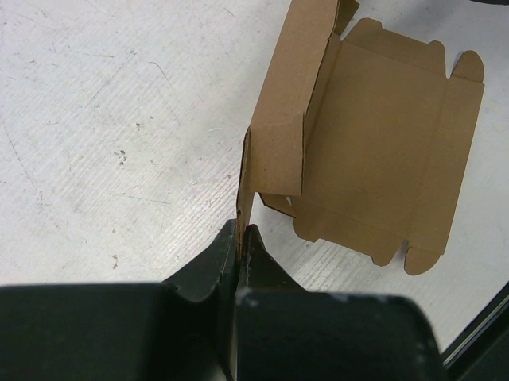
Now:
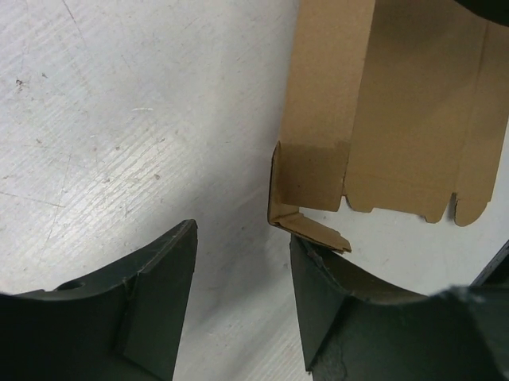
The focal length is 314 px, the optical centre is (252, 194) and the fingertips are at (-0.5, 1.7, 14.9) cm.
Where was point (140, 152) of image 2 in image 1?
[215, 160]
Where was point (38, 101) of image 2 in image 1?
[149, 135]
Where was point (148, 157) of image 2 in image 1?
[221, 163]
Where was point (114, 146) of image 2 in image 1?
[198, 158]
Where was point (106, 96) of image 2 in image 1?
[190, 124]
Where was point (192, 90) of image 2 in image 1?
[248, 110]
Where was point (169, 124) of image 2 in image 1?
[234, 137]
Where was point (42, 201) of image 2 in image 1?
[156, 200]
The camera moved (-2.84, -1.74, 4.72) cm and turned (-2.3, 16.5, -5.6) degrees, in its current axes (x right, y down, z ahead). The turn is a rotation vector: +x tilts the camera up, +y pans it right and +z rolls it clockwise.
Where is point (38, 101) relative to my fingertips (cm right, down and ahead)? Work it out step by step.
Same point in image 1: (149, 135)
Lens distortion: small
With the camera's turn undone = (149, 135) rotated by (2.3, -16.5, 5.6) degrees = (42, 95)
Disparity in y = 95 - 101 = -6 px, too small to triangulate
Depth: about 15.3 cm
Right of the camera: about -10.6 cm
Down from the camera: about -4.6 cm
From the fingertips = (right, down, depth) - fingertips = (-10.6, -4.6, 15.3) - (-0.5, 1.7, 14.9) = (-10.1, -6.3, 0.4) cm
Is that point where the fingertips would close? no
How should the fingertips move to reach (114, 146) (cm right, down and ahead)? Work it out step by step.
Same point in image 1: (198, 158)
Lens distortion: small
With the camera's turn undone = (198, 158) rotated by (2.3, -16.5, 5.6) degrees = (102, 131)
Disparity in y = 131 - 146 = -15 px
Pixels from centre = 131 - 194 = -63 px
Depth = (focal length * move down - pixels from centre * move ahead) / disparity = (314 * (-1.74) - (-63) * 4.72) / (-15) = (-546.36 - (-297.36)) / (-15) = -249 / (-15) = 16.6 cm
Right of the camera = (x - centre x) * depth / focal length = (114 - 252) * 16.6 / 314 = -7.3 cm
Down from the camera = (y - centre y) * depth / focal length = (146 - 194) * 16.6 / 314 = -2.5 cm
From the fingertips = (right, down, depth) - fingertips = (-7.3, -2.5, 16.6) - (-0.5, 1.7, 14.9) = (-6.8, -4.2, 1.7) cm
Is that point where the fingertips would close? no
